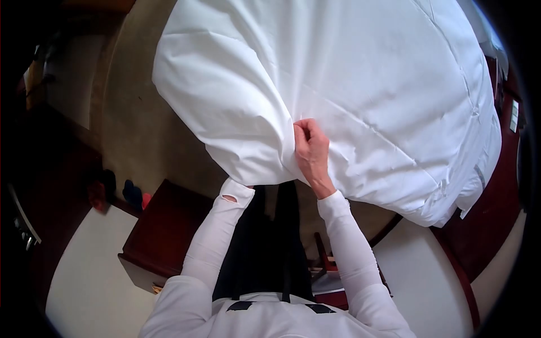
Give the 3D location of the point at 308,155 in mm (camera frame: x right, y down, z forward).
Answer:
(74, -23, 296)

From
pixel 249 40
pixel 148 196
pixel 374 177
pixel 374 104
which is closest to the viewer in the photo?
pixel 249 40

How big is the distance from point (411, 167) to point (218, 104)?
58.2 centimetres

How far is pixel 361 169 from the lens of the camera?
1.336 feet

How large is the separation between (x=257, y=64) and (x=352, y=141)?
0.271 meters

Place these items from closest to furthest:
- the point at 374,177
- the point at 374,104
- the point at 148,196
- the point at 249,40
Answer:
the point at 249,40, the point at 374,104, the point at 374,177, the point at 148,196

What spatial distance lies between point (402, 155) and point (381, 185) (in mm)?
116

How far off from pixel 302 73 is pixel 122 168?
1295 millimetres

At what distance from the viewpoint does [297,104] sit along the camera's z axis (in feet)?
1.032

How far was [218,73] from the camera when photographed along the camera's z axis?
248 mm

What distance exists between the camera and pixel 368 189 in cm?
44.7

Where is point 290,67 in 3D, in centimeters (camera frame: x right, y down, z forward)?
(4.3, -18.5, 27.4)

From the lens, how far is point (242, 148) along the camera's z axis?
0.975ft

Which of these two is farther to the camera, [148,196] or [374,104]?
[148,196]

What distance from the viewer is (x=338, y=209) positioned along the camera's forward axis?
283 millimetres

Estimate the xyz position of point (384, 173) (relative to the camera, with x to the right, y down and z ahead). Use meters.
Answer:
(0.340, 0.011, 0.418)

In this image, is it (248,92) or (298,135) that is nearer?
(248,92)

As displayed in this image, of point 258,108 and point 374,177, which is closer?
point 258,108

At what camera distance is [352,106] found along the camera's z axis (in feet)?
1.057

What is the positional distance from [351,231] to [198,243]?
0.288 m

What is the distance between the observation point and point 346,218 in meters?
0.283

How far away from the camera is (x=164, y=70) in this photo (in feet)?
0.900

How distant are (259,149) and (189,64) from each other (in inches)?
8.12
